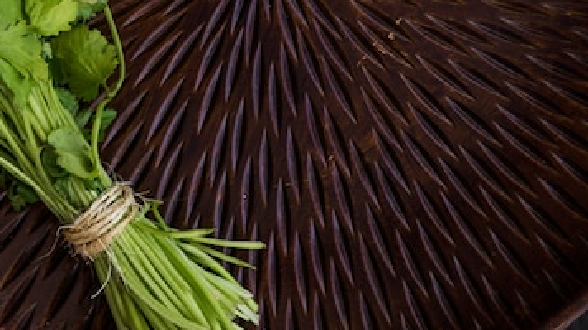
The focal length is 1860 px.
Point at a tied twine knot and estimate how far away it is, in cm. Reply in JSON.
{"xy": [103, 221], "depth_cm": 64.0}
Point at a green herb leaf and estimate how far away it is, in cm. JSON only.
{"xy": [83, 60], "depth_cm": 63.8}
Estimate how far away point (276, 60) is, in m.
0.668
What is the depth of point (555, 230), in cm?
66.5
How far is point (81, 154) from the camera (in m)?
0.633
